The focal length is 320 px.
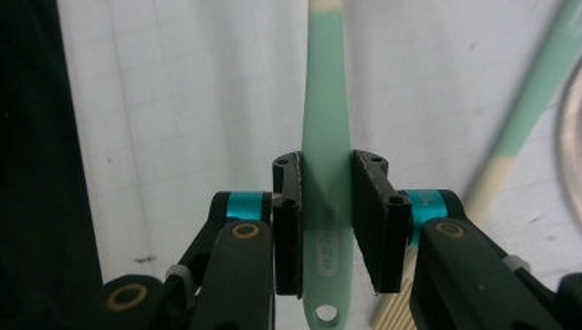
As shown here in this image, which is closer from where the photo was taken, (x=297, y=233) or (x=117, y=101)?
(x=297, y=233)

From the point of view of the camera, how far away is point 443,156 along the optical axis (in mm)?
148

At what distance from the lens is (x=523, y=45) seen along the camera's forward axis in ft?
0.493

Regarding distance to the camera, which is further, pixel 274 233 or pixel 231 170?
pixel 231 170

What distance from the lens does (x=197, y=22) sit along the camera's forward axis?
162mm

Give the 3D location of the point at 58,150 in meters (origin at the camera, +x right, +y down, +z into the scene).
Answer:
(-0.199, -0.013, 0.275)

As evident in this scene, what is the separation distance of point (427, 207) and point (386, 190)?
0.011m

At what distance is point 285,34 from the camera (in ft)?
0.520

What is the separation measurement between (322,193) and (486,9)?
0.419 feet

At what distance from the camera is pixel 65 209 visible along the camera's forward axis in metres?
0.268

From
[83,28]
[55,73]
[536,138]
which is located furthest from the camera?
[55,73]

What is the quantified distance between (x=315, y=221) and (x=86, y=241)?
24.8cm

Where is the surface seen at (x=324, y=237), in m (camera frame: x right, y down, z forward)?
(0.011, 0.023, 0.102)

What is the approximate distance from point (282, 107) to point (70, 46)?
0.378ft

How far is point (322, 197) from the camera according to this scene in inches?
4.13

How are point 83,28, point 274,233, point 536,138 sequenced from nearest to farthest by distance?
point 274,233 < point 536,138 < point 83,28

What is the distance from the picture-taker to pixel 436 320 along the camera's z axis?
6.4 centimetres

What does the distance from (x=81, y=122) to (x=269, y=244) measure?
144 millimetres

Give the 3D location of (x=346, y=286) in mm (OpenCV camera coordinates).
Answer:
(18, 40, 105)

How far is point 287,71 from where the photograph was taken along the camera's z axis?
0.157 m

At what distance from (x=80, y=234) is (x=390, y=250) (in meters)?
0.279

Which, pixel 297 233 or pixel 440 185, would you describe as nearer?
pixel 297 233

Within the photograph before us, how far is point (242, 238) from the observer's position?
0.068 metres
